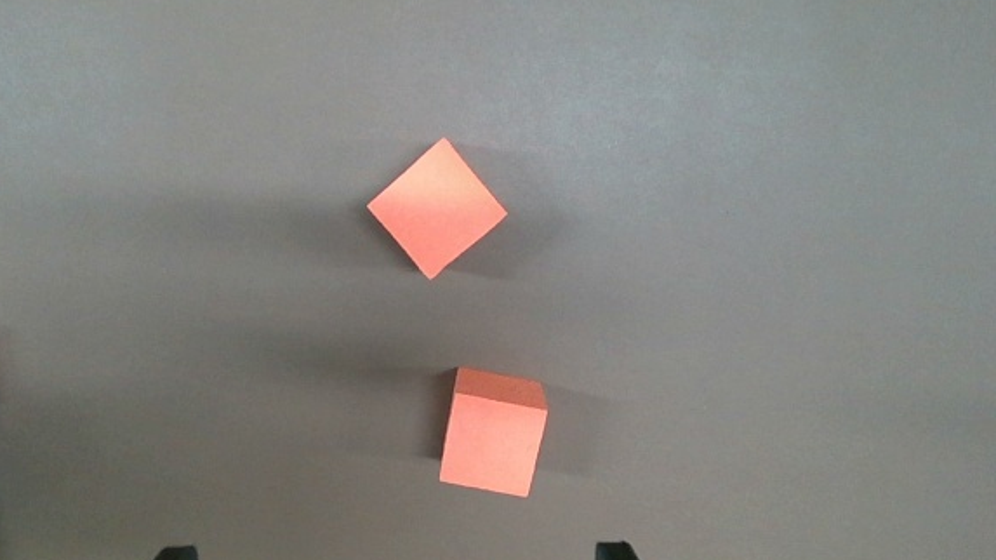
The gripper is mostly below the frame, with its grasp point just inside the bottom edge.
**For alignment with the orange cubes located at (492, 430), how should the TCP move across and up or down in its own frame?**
right: 45 mm / down: 48 mm

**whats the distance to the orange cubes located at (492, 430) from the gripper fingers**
267 mm

